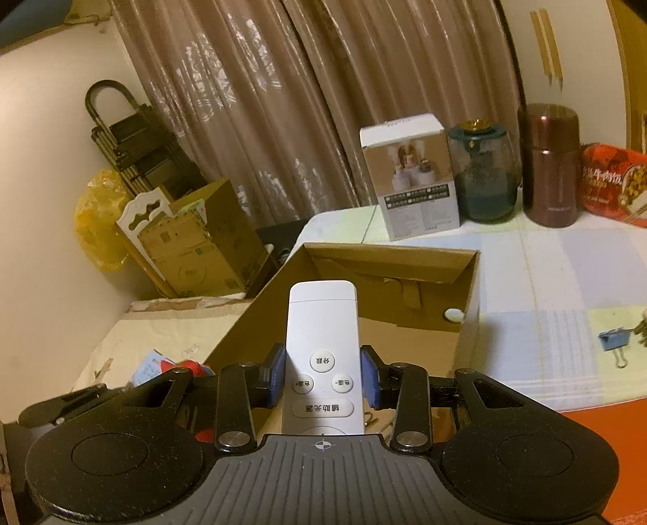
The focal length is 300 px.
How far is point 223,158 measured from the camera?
61.94 inches

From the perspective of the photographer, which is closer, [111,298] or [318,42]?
[318,42]

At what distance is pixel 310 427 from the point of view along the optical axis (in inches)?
4.52

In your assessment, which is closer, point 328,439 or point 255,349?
point 328,439

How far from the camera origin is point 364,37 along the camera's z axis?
0.990 metres

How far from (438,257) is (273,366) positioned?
0.219 m

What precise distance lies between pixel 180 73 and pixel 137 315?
1.322 metres

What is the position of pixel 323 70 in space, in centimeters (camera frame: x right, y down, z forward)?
(-0.2, -87.8, 105.5)

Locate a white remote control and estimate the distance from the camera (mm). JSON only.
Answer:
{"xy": [321, 343], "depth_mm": 138}

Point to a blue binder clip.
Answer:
(614,339)

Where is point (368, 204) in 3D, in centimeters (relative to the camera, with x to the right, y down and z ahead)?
(22.4, -37.2, 146.9)

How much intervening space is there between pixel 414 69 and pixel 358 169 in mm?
548

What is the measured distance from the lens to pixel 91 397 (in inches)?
6.31

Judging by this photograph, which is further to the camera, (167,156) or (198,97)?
(167,156)

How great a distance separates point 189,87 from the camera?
4.246 ft

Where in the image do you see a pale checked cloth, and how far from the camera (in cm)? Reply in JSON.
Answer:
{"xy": [566, 275], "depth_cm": 32.7}

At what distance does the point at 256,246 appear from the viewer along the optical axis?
127.9cm

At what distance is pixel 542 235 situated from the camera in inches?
15.71

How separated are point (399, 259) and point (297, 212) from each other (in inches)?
60.27

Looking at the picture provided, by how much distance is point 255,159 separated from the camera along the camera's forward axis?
1.534 m
